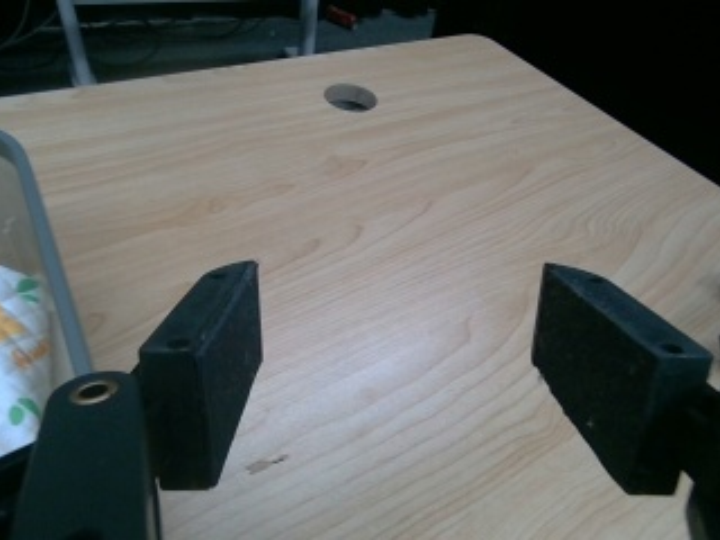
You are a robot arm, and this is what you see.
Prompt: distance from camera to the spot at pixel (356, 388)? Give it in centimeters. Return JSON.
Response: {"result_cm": 25.4}

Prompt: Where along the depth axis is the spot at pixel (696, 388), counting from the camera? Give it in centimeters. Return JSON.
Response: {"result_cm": 6.8}

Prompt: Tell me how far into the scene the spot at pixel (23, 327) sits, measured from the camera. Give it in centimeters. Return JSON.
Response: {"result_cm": 21.1}

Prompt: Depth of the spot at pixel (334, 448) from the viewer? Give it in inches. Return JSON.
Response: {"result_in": 9.1}

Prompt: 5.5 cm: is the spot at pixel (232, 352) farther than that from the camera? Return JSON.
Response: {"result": true}

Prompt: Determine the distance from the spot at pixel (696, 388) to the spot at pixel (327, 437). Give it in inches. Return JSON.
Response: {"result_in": 7.4}

